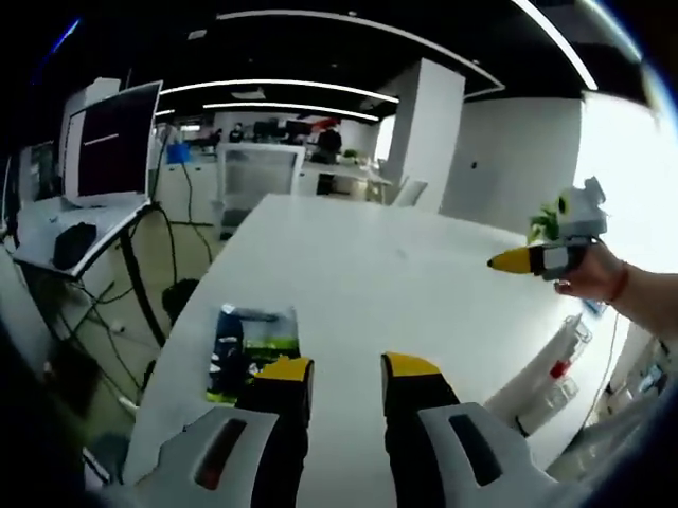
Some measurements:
How far is the surface at x=482, y=119 from where the picture was taken (feet)? -> 8.9 ft
Check whether the distance from the camera to the surface at x=469, y=87 exceeds 3.6 ft. (Y/N) -> Y
closest to cam between the surface at x=264, y=364 and the surface at x=429, y=113? -> the surface at x=264, y=364
Compare the depth of the surface at x=392, y=184 and the surface at x=333, y=118; which is closer to the camera? -> the surface at x=392, y=184
what is distance between the surface at x=392, y=184 and the surface at x=469, y=87
(in feet) -> 8.6 ft
What's the distance to the surface at x=503, y=213 from the camera position (feet)? -> 8.0 ft
